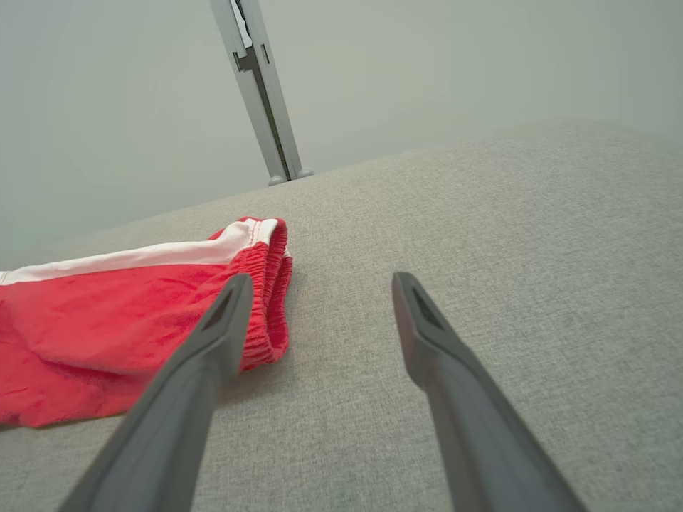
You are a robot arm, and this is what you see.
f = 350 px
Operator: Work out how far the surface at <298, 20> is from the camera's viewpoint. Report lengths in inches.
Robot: About 25.4 in.
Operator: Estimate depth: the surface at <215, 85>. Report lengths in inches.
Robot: It's 27.1 in away.
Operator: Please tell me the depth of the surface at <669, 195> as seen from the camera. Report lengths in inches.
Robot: Close to 10.7 in.
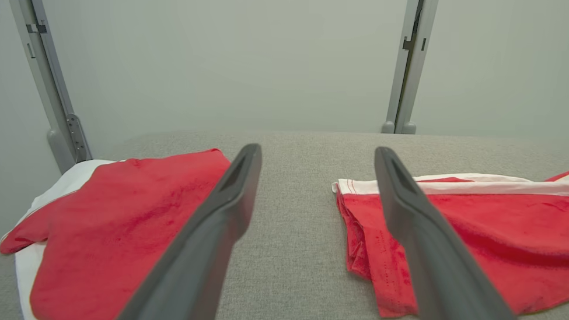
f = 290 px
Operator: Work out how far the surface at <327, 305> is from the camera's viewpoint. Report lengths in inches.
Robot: About 9.4 in.
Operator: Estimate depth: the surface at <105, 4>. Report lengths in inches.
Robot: It's 29.1 in away.
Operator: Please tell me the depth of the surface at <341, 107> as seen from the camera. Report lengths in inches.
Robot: Close to 33.9 in.
